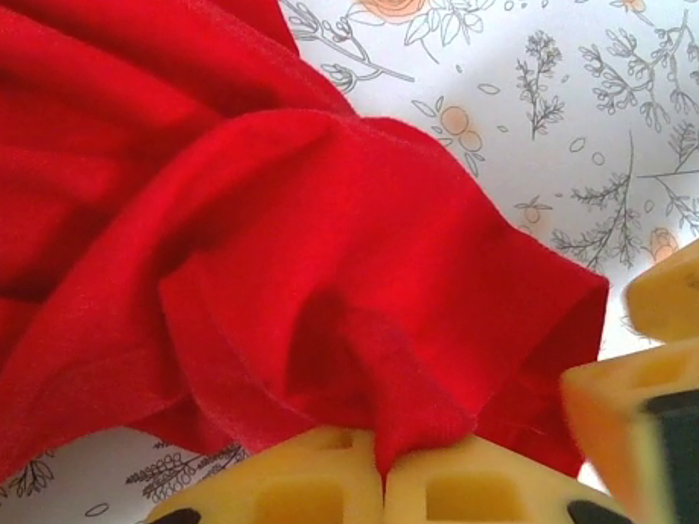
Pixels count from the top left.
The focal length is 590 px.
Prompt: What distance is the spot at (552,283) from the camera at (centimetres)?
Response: 15.3

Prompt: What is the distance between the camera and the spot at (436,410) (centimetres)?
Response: 8.0

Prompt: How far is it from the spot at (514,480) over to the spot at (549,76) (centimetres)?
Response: 21.5

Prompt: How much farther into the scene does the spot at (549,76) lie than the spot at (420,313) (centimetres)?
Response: 11.7

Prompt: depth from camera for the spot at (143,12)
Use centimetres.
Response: 14.2

